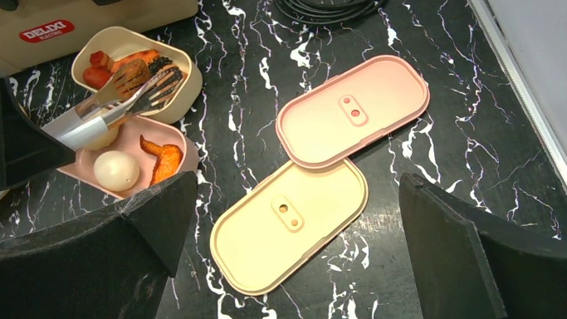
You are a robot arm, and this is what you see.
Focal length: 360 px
Taking the white egg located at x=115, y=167 as reference, does the pink lid lie to the right or left of it in the picture?
right

As seen in the frame, should the white egg be carried up or down to reach the pink lid?
up

Does moving the gripper forward 100 mm result in the fingertips passing the white egg?
no

